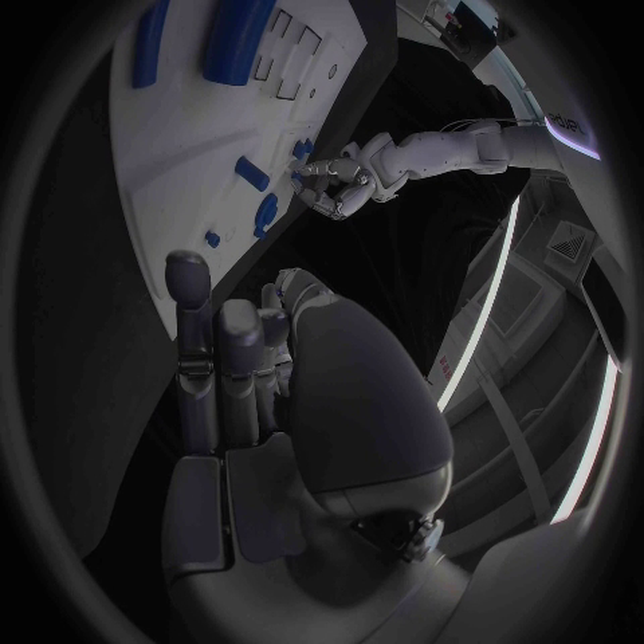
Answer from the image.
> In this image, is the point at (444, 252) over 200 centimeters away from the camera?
nope
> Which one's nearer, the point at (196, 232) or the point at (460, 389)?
the point at (196, 232)
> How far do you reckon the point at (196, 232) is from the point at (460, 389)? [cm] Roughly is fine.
282 centimeters
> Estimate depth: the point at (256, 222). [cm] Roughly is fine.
31 centimeters
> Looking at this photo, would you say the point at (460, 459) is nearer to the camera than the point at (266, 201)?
nope
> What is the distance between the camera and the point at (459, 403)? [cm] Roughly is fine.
193 centimeters
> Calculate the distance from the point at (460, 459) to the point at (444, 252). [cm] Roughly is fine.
229 centimeters
